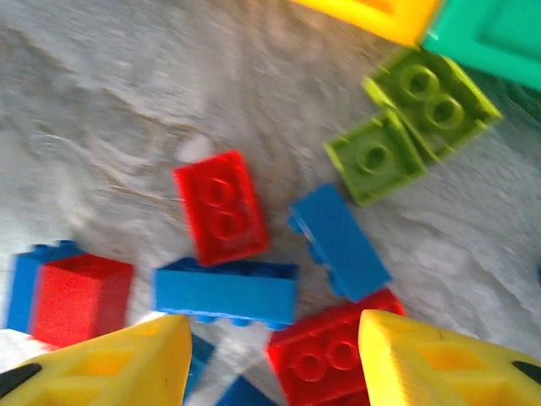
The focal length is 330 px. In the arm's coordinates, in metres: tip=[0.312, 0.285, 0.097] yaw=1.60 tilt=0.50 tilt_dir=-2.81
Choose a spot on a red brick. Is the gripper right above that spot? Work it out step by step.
Red brick: at (330, 359)
Spot straight below the gripper: (292, 291)
Error right in the image ~ 0.015 m
Error up in the image ~ -0.032 m
Image right, in the arm's axes = (cos(yaw), sin(yaw)) = (cos(1.60), sin(1.60)) = (-0.029, 1.000)
Image up, in the arm's axes = (-sin(yaw), cos(yaw)) = (-1.000, -0.029)
Move = error right * image right + error up * image up = 0.015 * (-0.029, 1.000) + (-0.032) * (-1.000, -0.029) = (0.032, 0.016) m
Target = tip + move = (0.312, 0.285) + (0.032, 0.016) = (0.344, 0.301) m
Distance to move = sqrt(0.032**2 + 0.016**2) = 0.036 m
Lined up (within 0.02 m)? 0.036 >= 0.02, so no
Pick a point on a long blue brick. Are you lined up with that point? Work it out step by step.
Long blue brick: at (224, 292)
Spot straight below the gripper: (292, 291)
Error right in the image ~ -0.029 m
Error up in the image ~ 0.000 m
Image right, in the arm's axes = (cos(yaw), sin(yaw)) = (cos(1.60), sin(1.60)) = (-0.029, 1.000)
Image up, in the arm's axes = (-sin(yaw), cos(yaw)) = (-1.000, -0.029)
Move = error right * image right + error up * image up = -0.029 * (-0.029, 1.000) + 0.000 * (-1.000, -0.029) = (0.001, -0.029) m
Target = tip + move = (0.312, 0.285) + (0.001, -0.029) = (0.313, 0.256) m
Distance to move = sqrt(0.001**2 + (-0.029)**2) = 0.029 m
Lined up (within 0.02 m)? 0.029 >= 0.02, so no
